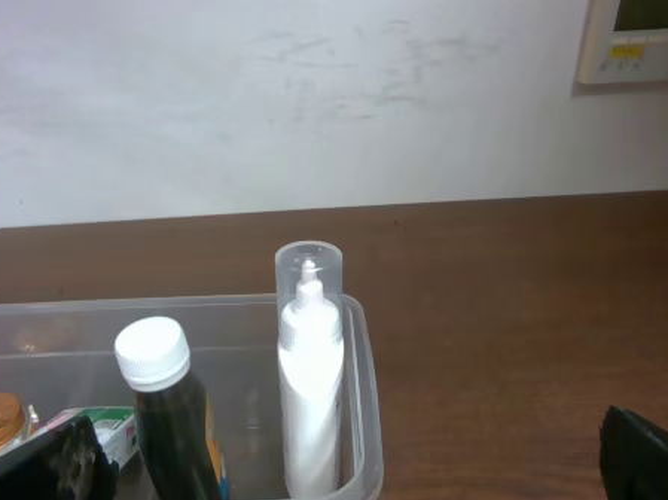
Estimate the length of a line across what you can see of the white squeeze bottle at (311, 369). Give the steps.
Physical span ≈ 2.7 cm
Edges: (280, 370), (341, 369)
Span in the image = √((341 − 280)² + (370 − 369)²) = 61 px
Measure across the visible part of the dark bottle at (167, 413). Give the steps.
Physical span ≈ 3.1 cm
Edges: (137, 421), (208, 403)
Span in the image = √((208 − 137)² + (421 − 403)²) = 73 px
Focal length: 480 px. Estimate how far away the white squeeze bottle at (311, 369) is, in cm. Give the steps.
Depth = focal length × physical span / span in the image = 480 × 2.7 / 61 = 21.2 cm
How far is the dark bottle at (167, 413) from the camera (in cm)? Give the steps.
Depth = focal length × physical span / span in the image = 480 × 3.1 / 73 = 20.4 cm
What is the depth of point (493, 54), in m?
0.546
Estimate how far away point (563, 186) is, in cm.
62.9
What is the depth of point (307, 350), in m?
0.210
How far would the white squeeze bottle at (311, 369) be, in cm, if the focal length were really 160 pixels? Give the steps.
Depth = focal length × physical span / span in the image = 160 × 2.7 / 61 = 7.1 cm
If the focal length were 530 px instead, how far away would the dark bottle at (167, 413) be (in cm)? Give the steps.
Depth = focal length × physical span / span in the image = 530 × 3.1 / 73 = 22.5 cm
